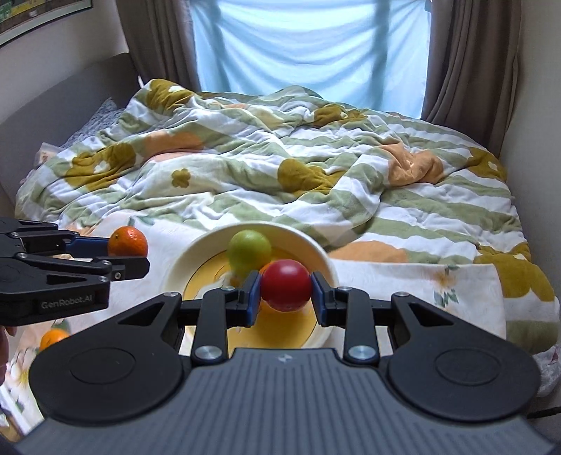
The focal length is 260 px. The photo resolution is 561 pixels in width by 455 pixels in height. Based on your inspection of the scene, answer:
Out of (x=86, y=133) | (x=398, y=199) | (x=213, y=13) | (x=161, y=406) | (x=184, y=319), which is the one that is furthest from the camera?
(x=213, y=13)

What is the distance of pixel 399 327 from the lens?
74mm

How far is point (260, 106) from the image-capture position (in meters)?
1.017

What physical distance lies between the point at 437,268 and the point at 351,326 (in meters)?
0.289

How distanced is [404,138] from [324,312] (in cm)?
93.2

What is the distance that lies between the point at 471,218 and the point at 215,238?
25.23 inches

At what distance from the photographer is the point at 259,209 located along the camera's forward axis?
25.54 inches

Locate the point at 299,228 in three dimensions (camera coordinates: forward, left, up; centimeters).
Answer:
(52.3, -3.2, -2.3)

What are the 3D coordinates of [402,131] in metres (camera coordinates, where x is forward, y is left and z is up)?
(0.898, -0.457, 0.330)

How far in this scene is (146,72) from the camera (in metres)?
1.261

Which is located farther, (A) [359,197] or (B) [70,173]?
(B) [70,173]

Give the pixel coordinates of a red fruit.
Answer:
[286, 285]

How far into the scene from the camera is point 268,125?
0.922 meters

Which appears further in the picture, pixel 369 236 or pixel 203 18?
pixel 203 18

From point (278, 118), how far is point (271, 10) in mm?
705

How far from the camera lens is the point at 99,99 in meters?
1.067

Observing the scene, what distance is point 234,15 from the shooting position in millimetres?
1093

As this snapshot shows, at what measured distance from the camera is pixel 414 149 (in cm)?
80.8
